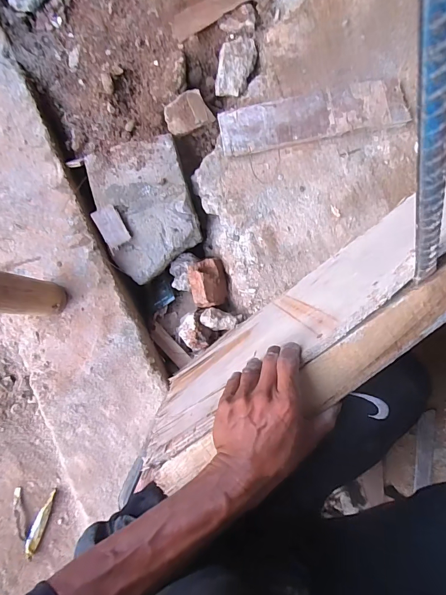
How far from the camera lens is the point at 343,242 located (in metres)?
0.724

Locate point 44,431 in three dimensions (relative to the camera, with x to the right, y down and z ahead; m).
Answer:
(-0.353, 0.266, 0.704)

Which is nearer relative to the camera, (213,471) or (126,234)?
(213,471)

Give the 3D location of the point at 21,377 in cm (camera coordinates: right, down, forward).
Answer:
(-41.6, 16.5, 73.3)

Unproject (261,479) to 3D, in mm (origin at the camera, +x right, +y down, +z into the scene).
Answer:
(37, 175, 342)

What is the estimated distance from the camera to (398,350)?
0.389 meters

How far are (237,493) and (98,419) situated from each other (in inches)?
17.20

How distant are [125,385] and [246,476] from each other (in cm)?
40.9

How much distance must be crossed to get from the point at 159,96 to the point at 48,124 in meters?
0.251

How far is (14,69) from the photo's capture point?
0.787m

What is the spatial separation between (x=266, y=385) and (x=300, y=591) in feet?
0.819

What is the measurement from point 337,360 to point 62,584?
32.6cm

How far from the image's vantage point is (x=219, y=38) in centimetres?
82.6

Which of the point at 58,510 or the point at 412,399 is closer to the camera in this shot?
the point at 412,399

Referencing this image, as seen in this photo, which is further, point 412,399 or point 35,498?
point 35,498

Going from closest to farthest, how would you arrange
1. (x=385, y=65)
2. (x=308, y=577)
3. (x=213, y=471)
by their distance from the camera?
(x=213, y=471), (x=308, y=577), (x=385, y=65)

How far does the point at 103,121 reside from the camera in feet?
2.593

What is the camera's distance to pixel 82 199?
75.1 cm

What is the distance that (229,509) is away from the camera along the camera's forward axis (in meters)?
0.331

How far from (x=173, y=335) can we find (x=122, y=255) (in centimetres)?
20.0

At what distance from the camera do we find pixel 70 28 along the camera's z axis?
0.827 metres

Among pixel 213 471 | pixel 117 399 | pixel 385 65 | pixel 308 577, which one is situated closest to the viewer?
pixel 213 471

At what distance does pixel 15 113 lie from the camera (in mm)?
770
